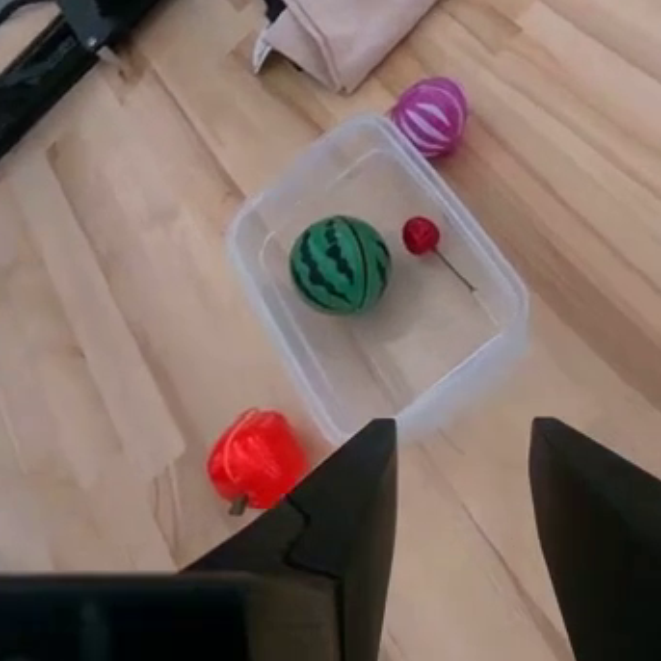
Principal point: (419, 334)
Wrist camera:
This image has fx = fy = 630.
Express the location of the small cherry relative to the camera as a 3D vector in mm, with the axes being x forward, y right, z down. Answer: (399, 4, -66)
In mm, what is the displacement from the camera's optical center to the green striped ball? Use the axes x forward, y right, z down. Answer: (363, -45, -48)
